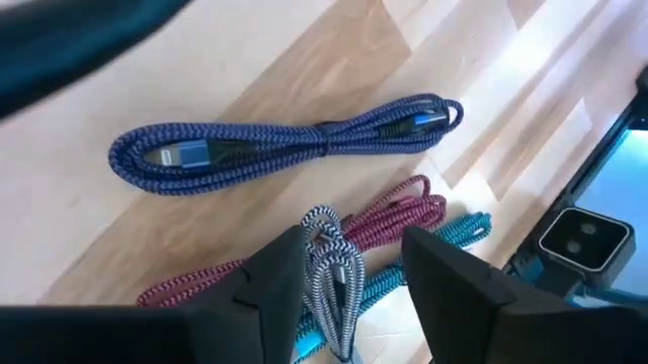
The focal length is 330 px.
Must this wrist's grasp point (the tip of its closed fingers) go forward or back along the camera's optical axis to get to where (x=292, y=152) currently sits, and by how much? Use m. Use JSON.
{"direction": "forward", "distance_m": 0.037}

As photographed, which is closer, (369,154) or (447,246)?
(447,246)

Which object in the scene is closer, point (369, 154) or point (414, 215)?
point (369, 154)

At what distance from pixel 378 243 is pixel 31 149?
0.523 ft

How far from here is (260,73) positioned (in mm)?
147

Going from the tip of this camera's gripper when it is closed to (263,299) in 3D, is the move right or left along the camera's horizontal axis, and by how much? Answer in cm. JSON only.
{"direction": "left", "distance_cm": 2.2}

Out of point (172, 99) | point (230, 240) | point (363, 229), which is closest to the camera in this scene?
point (172, 99)

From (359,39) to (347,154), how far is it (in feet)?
0.189

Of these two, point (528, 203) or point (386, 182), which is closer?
point (386, 182)

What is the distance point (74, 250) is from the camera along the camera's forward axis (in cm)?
13.2

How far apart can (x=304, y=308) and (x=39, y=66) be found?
0.153 meters

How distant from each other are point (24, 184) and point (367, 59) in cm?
15.5

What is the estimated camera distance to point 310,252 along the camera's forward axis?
15.8 centimetres

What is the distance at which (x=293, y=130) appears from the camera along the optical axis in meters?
0.145

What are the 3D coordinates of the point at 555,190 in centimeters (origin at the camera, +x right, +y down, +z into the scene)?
(19.1, 0.4, 27.1)

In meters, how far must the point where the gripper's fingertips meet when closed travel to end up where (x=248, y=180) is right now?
0.061

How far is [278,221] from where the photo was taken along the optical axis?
168 mm

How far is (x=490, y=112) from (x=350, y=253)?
0.456 ft

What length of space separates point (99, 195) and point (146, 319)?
0.120 metres

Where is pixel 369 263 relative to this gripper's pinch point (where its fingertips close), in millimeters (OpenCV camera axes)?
(16, 29, 90)

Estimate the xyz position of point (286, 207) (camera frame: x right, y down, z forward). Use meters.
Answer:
(-0.021, 0.012, 0.168)

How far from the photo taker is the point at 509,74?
0.706ft

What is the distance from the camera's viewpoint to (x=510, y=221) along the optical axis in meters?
0.254

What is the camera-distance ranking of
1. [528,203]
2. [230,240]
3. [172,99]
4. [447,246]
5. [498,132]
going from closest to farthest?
[447,246]
[172,99]
[230,240]
[498,132]
[528,203]

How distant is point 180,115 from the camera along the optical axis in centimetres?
13.7

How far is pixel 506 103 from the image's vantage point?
0.221m

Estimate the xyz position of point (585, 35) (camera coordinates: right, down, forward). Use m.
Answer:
(0.192, -0.111, 0.240)
